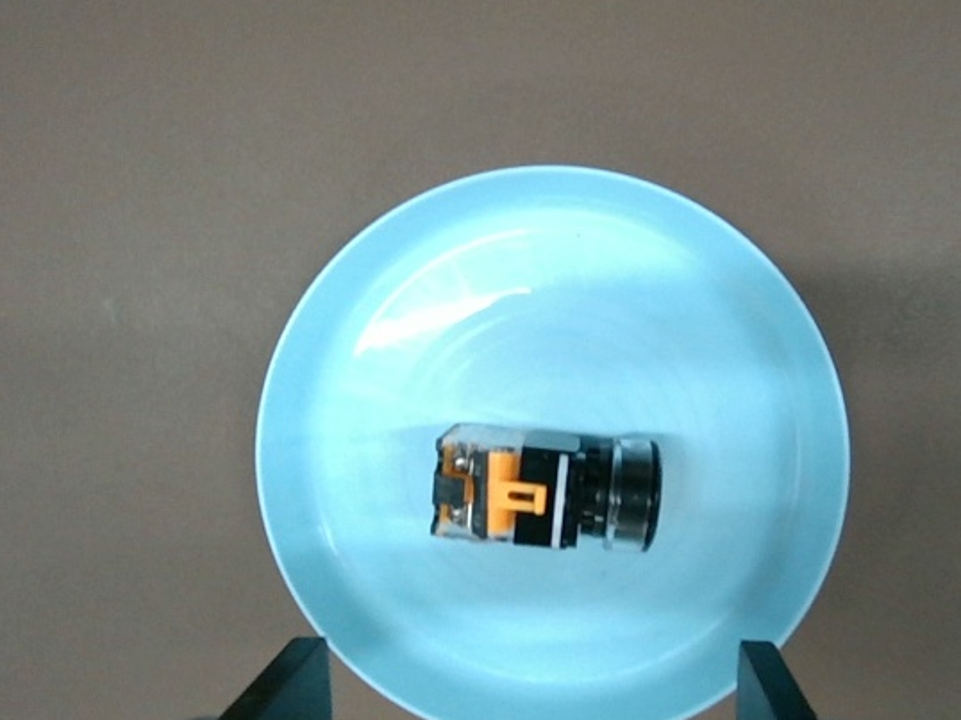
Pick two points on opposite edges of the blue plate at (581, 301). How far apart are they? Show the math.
Physical size ≈ 18.5 cm
Edge pixels: (340, 654), (764, 255)
Size in pixels = √((764 − 340)² + (654 − 255)²) = 582 px
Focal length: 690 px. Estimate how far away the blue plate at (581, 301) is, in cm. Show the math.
Depth = focal length × physical size ÷ size in pixels = 690 × 18.5 ÷ 582 = 21.9 cm
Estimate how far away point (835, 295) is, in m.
0.224
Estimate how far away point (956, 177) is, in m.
0.218
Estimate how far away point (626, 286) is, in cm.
21.8
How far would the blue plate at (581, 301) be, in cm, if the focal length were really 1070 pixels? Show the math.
Depth = focal length × physical size ÷ size in pixels = 1070 × 18.5 ÷ 582 = 34.0 cm
